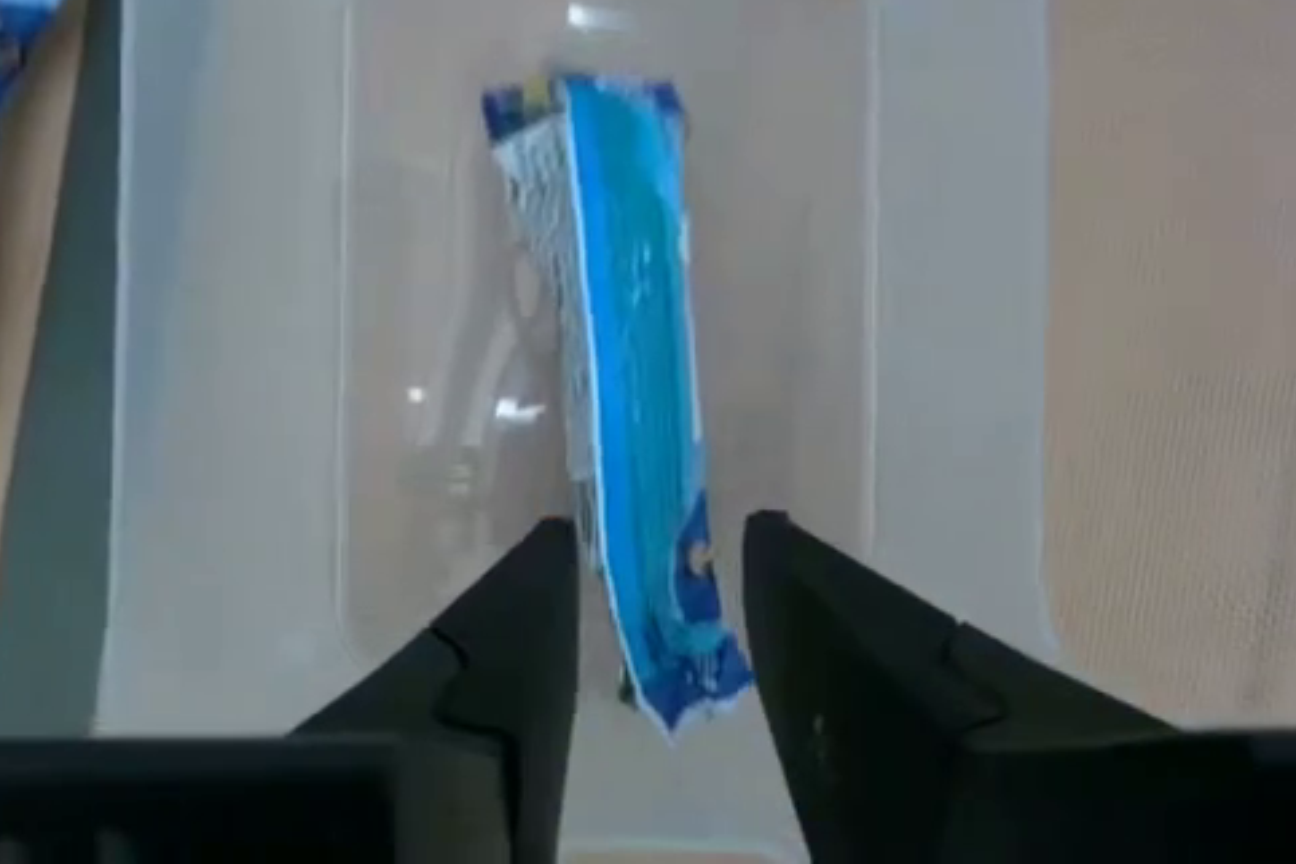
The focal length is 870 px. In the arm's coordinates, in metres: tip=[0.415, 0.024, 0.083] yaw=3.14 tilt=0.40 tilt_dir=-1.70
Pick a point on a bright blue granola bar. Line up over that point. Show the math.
Bright blue granola bar: pixel (623, 358)
Going straight down, the gripper lands at: (601, 494)
Gap right in the image: about -0.001 m
Gap up in the image: about 0.026 m
Image right, in the arm's axes = (cos(yaw), sin(yaw)) = (cos(3.14), sin(3.14)) = (-1.000, 0.002)
Image up, in the arm's axes = (-sin(yaw), cos(yaw)) = (-0.002, -1.000)
Move = gap right * image right + gap up * image up = -0.001 * (-1.000, 0.002) + 0.026 * (-0.002, -1.000) = (0.001, -0.026) m
Goal = tip + move = (0.415, 0.024) + (0.001, -0.026) = (0.416, -0.002) m
Distance to move = sqrt(0.001^2 + (-0.026)^2) = 0.026 m
Lined up to begin with (within 0.02 m)? 0.026 >= 0.02, so no
